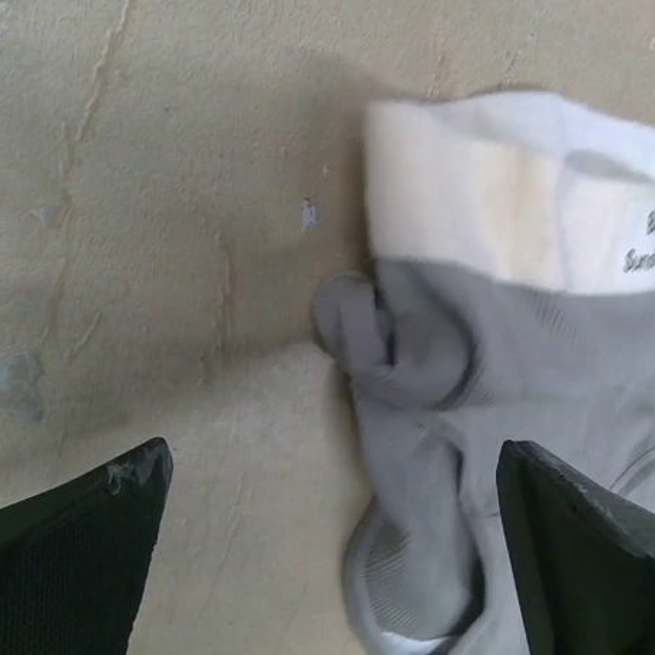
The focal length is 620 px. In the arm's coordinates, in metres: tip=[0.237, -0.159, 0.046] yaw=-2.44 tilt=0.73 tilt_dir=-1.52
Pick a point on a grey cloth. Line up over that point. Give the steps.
Grey cloth: at (654, 383)
Where the gripper would land: (287, 403)
Offset right in the image ≈ 0.160 m
Offset up in the image ≈ -0.018 m (as if seen from straight overhead; perspective puts the point's pixel above the landing spot)
Image right, in the arm's axes = (cos(yaw), sin(yaw)) = (cos(-2.44), sin(-2.44)) = (-0.764, -0.645)
Image up, in the arm's axes = (-sin(yaw), cos(yaw)) = (0.645, -0.764)
Move = offset right * image right + offset up * image up = 0.160 * (-0.764, -0.645) + (-0.018) * (0.645, -0.764) = (-0.134, -0.089) m
Target = tip + move = (0.237, -0.159) + (-0.134, -0.089) = (0.103, -0.248) m
Distance to move = sqrt((-0.134)^2 + (-0.089)^2) = 0.161 m
Lined up already (within 0.02 m)? 0.161 >= 0.02, so no
